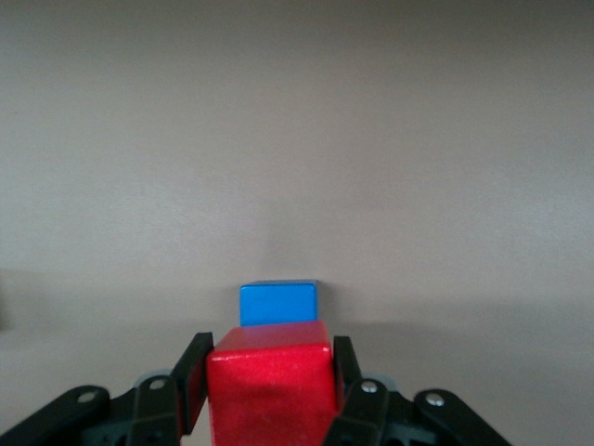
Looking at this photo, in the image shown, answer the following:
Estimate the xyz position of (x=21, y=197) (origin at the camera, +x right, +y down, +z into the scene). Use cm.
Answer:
(-23.9, -2.3, 30.6)

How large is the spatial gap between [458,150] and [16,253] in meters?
0.372

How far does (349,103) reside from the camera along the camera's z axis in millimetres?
287

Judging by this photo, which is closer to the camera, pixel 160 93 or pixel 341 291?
pixel 341 291

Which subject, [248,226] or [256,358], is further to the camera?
[248,226]

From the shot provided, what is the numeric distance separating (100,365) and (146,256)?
3.70 inches

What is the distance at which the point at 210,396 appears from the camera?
0.143m

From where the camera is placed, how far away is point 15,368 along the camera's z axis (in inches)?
11.49

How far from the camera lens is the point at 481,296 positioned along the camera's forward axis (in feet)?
0.868

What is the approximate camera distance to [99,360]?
28.6cm

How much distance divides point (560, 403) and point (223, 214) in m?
0.283

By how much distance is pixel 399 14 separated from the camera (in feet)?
0.950

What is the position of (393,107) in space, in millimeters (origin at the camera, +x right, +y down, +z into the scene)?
(75, -93, 283)

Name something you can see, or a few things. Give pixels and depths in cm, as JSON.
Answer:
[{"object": "blue block", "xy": [277, 302], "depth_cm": 22.2}, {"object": "red block", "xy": [269, 394], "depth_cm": 14.2}]

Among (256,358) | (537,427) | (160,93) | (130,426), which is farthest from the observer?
(160,93)

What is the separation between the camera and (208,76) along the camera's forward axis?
30.0 cm

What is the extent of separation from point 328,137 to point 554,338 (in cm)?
22.4

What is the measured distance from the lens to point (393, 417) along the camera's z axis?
107 millimetres
